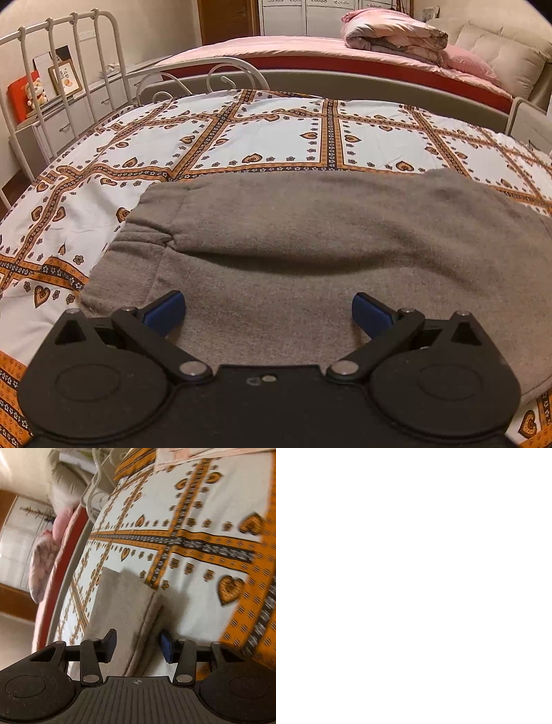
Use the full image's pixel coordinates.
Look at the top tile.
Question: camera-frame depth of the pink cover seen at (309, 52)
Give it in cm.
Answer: 87.4cm

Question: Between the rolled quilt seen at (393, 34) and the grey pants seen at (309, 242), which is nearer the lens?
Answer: the grey pants

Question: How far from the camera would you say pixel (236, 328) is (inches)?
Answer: 5.8in

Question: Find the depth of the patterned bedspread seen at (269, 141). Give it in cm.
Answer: 35.0cm

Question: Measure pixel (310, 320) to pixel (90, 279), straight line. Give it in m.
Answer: 0.144m

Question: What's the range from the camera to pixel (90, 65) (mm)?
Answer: 1489mm

